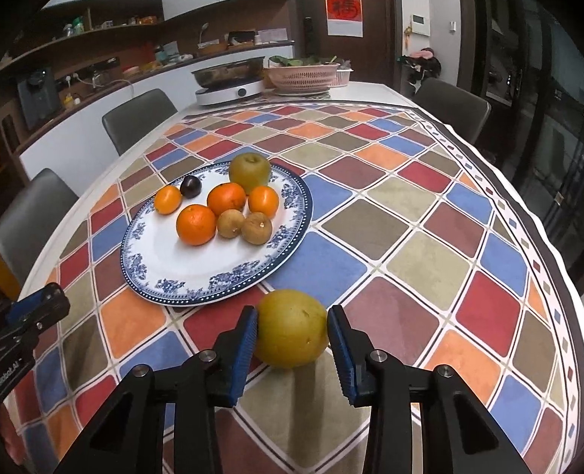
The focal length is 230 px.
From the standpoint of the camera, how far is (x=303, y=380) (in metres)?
0.128

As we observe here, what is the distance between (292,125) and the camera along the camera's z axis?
17.17 inches

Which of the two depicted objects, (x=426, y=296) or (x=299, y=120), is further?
(x=299, y=120)

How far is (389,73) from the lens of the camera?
173.7 cm

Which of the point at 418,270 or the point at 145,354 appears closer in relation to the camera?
the point at 145,354

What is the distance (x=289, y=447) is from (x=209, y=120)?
66.1 cm

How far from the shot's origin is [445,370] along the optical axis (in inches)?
2.34

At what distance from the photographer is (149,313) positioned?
168mm

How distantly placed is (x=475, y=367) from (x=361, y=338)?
0.125 metres

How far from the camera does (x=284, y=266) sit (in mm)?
193

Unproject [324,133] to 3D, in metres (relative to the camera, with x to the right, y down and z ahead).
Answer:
(0.058, -0.187, 0.391)

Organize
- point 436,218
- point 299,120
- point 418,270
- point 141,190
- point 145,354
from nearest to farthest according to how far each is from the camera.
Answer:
point 145,354 < point 418,270 < point 436,218 < point 141,190 < point 299,120

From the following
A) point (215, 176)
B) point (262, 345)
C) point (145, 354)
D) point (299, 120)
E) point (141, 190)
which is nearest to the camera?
point (262, 345)

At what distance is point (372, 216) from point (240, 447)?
231 mm

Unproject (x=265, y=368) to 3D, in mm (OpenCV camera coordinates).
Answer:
(-17, 86, 136)

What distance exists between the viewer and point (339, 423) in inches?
4.15

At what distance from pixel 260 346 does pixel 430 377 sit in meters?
0.084

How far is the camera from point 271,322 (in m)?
0.112

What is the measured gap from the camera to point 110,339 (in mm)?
148

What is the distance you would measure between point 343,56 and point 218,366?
245.9 centimetres

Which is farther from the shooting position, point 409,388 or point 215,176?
point 215,176

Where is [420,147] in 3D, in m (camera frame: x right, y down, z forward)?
(0.230, -0.163, 0.351)

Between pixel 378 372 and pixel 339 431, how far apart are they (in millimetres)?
80
